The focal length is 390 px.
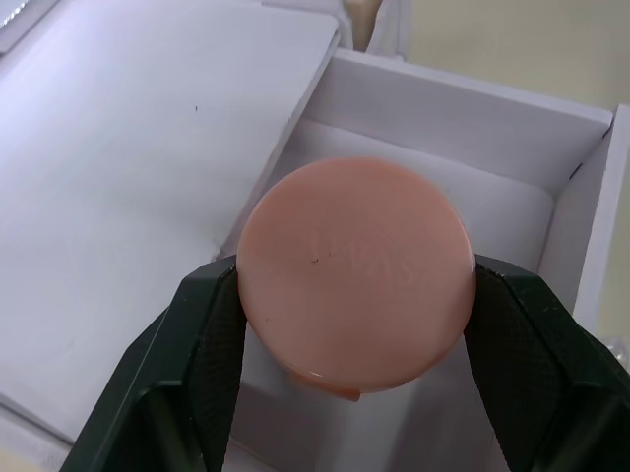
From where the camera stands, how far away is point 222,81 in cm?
13.9

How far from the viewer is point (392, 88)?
5.60 inches

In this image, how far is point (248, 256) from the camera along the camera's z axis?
0.085 m

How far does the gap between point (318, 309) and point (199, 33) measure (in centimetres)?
12.8

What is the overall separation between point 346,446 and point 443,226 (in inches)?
2.73

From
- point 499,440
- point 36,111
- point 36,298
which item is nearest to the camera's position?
point 499,440

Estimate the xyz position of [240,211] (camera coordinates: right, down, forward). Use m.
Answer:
(-0.020, -0.005, 0.110)

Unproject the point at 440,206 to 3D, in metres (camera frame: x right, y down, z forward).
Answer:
(0.028, -0.006, 0.086)

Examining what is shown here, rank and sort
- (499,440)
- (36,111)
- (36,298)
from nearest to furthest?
(499,440)
(36,298)
(36,111)

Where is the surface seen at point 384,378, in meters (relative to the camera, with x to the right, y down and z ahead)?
(0.014, 0.028, 0.073)

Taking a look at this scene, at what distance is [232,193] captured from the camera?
0.114 metres

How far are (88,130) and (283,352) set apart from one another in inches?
4.42

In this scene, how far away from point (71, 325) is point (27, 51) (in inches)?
4.85

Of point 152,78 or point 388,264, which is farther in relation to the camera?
point 152,78

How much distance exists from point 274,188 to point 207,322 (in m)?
0.036

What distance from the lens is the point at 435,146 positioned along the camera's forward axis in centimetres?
15.6

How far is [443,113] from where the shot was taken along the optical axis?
0.140 metres

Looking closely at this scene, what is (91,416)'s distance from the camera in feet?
0.180

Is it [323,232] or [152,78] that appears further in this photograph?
[152,78]

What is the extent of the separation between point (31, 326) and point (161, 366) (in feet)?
0.227

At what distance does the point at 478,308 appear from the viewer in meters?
0.083

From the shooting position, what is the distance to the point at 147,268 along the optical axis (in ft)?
0.347
